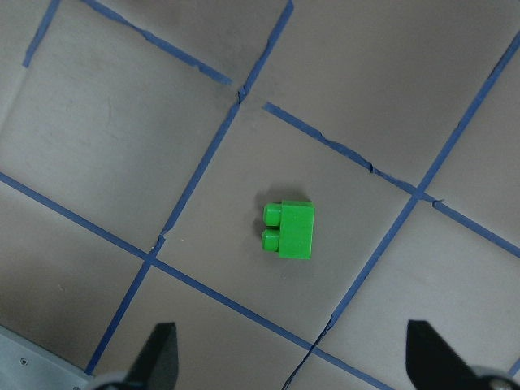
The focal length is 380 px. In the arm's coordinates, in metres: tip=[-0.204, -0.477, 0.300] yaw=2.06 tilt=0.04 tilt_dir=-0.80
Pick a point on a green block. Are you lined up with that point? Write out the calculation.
Green block: at (289, 218)
Going straight down, the gripper lands at: (282, 216)
Error right in the image ≈ 0.008 m
Error up in the image ≈ -0.002 m
Image right, in the arm's axes = (cos(yaw), sin(yaw)) = (cos(2.06), sin(2.06)) = (-0.470, 0.883)
Image up, in the arm's axes = (-sin(yaw), cos(yaw)) = (-0.883, -0.470)
Move = error right × image right + error up × image up = 0.008 × (-0.470, 0.883) + (-0.002) × (-0.883, -0.470) = (-0.002, 0.008) m
Goal = tip + move = (-0.204, -0.477) + (-0.002, 0.008) = (-0.206, -0.469) m
Distance to move = √((-0.002)² + 0.008²) = 0.008 m
Lined up (within 0.02 m)? 0.008 < 0.02, so yes
